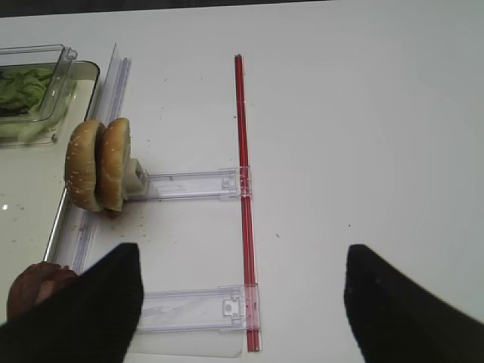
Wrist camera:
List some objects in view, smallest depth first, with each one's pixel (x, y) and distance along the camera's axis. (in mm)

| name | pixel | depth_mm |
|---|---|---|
| red strip | [253, 342] | 310 |
| clear plastic rail | [232, 308] | 327 |
| clear plastic rail | [229, 183] | 408 |
| white cutting board | [32, 186] | 413 |
| green lettuce | [22, 91] | 473 |
| clear plastic container | [37, 86] | 475 |
| clear plastic rail | [108, 109] | 485 |

